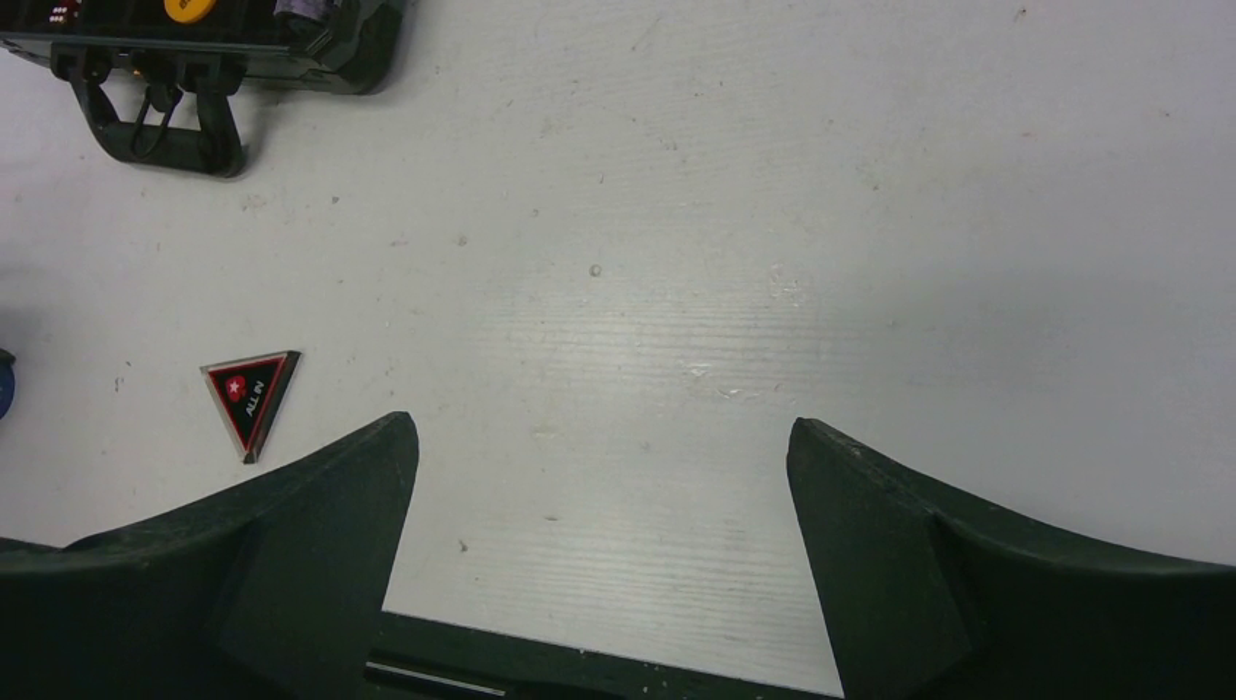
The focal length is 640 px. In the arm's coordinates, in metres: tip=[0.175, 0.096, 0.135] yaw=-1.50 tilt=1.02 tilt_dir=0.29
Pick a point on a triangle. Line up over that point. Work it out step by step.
Triangle: at (247, 382)
Where the gripper would land: (711, 424)
Error right in the picture: about -0.269 m
Error up in the picture: about 0.023 m
Picture right, in the arm's axes = (cos(yaw), sin(yaw)) = (cos(-1.50), sin(-1.50)) = (0.071, -0.997)
Picture up, in the arm's axes = (-sin(yaw), cos(yaw)) = (0.997, 0.071)
Move = error right * picture right + error up * picture up = -0.269 * (0.071, -0.997) + 0.023 * (0.997, 0.071) = (0.004, 0.270) m
New position = tip + move = (0.175, 0.096) + (0.004, 0.270) = (0.179, 0.366) m
Distance to move = sqrt(0.004^2 + 0.270^2) = 0.270 m
Already lined up (within 0.02 m)? 0.270 >= 0.02, so no
